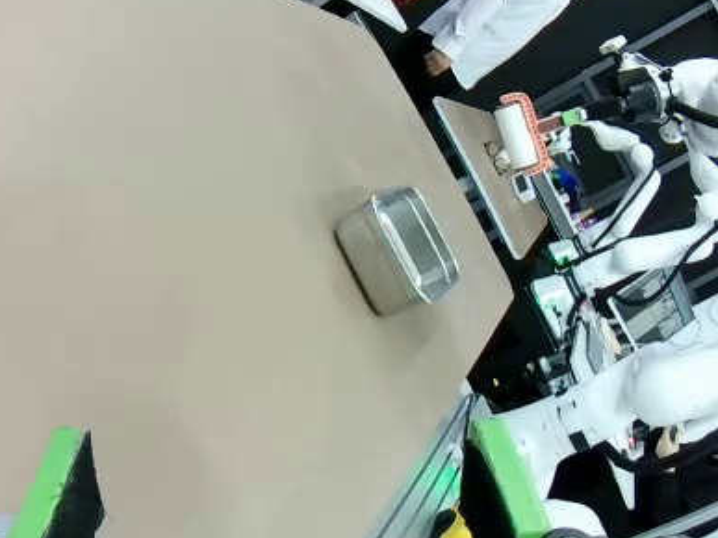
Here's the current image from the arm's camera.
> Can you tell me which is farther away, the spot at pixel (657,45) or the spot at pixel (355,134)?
Farther: the spot at pixel (657,45)
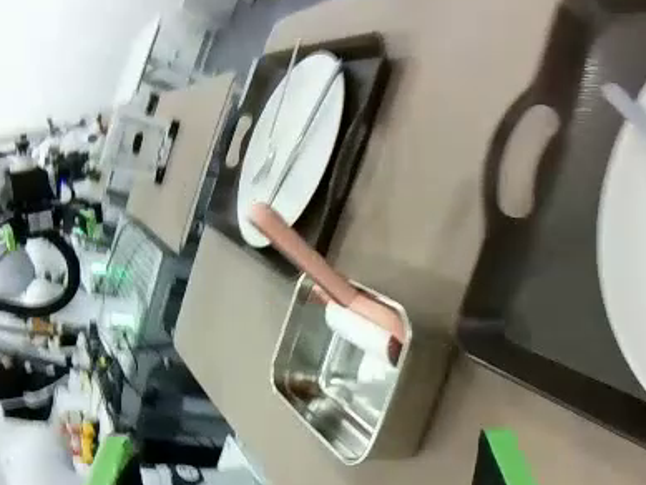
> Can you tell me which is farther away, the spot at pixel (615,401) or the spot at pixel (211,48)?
Farther: the spot at pixel (211,48)
